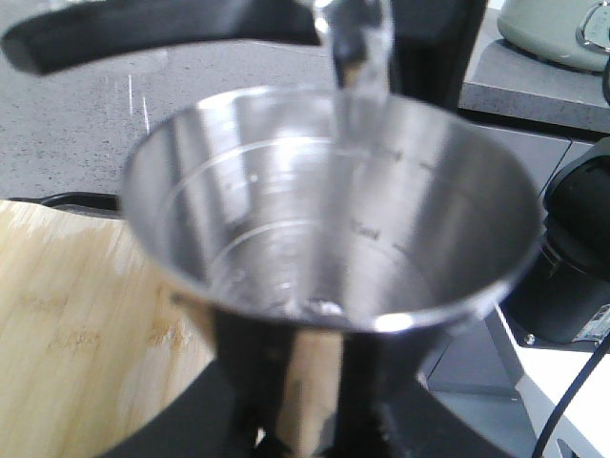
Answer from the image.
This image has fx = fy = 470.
* **the spot at pixel (132, 60) camera range:** 500 millimetres
* **greater camera distance (the spot at pixel (513, 30), the spot at pixel (233, 288)):** the spot at pixel (513, 30)
* **point-to-point distance the spot at pixel (469, 320)–the spot at pixel (513, 30):** 927 millimetres
* **sensor-to-spot at pixel (469, 320) distance:** 58 millimetres
* **the spot at pixel (85, 173) distance from lens:** 330 millimetres
* **depth at the spot at pixel (484, 272):** 87 millimetres
* **measured distance the spot at pixel (233, 288) to the spot at pixel (85, 173):** 259 millimetres
